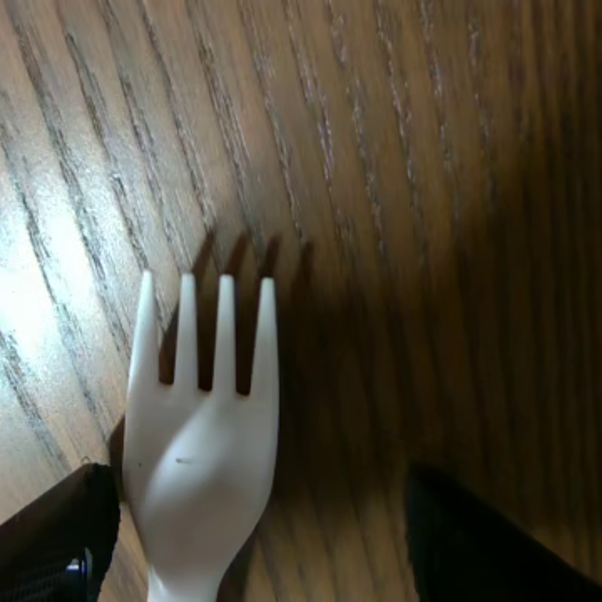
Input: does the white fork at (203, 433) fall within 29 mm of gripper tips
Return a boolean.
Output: true
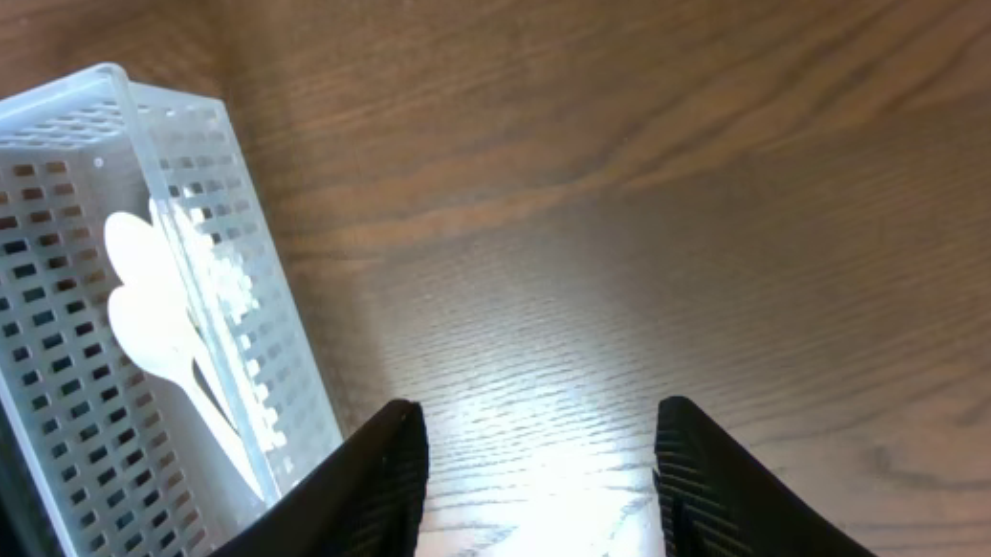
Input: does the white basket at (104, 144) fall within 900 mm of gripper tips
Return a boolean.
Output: true
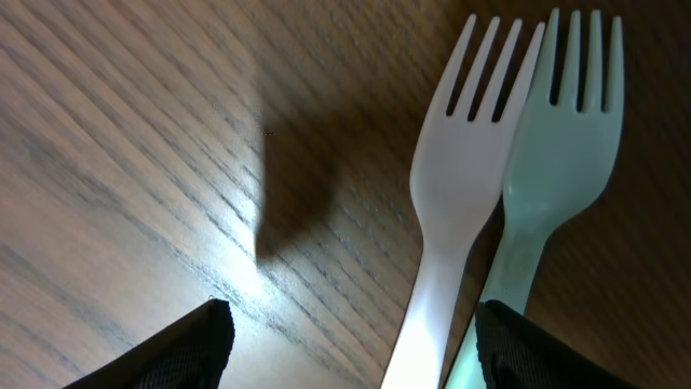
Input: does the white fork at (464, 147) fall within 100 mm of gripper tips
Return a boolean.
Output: true
